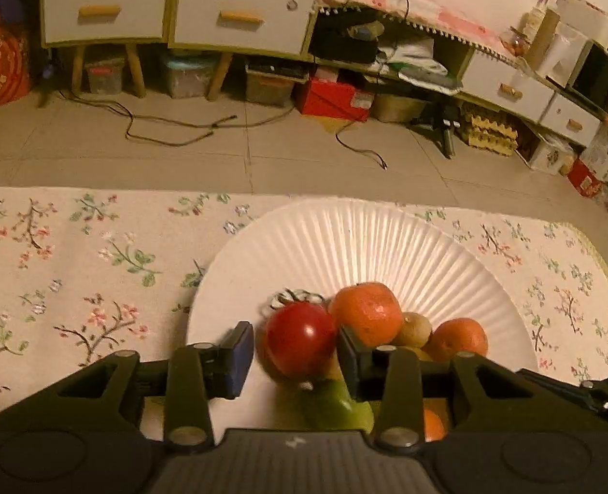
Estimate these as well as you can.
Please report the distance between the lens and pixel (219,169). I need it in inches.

32.3 in.

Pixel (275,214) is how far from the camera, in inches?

8.3 in.

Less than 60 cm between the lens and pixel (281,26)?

No.

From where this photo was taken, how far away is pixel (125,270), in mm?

204 mm.

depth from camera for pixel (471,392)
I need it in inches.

2.8 in.

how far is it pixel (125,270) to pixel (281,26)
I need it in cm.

89.0 cm.

